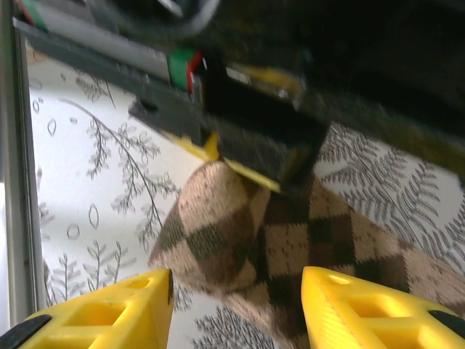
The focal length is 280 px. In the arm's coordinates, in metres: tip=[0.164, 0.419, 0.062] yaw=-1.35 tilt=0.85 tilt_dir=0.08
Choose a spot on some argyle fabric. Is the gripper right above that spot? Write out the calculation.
Argyle fabric: pixel (236, 241)
Going straight down, the gripper lands at: (232, 283)
Offset right in the picture ≈ 0.001 m
Offset up in the picture ≈ 0.015 m
Picture right, in the arm's axes = (cos(yaw), sin(yaw)) = (cos(-1.35), sin(-1.35)) = (0.219, -0.976)
Picture up, in the arm's axes = (-sin(yaw), cos(yaw)) = (0.976, 0.219)
Move = offset right * picture right + offset up * picture up = 0.001 * (0.219, -0.976) + 0.015 * (0.976, 0.219) = (0.015, 0.002) m
New position = tip + move = (0.164, 0.419) + (0.015, 0.002) = (0.179, 0.421) m
Distance to move = sqrt(0.015^2 + 0.002^2) = 0.015 m
Lined up (within 0.02 m)? 0.015 < 0.02, so yes
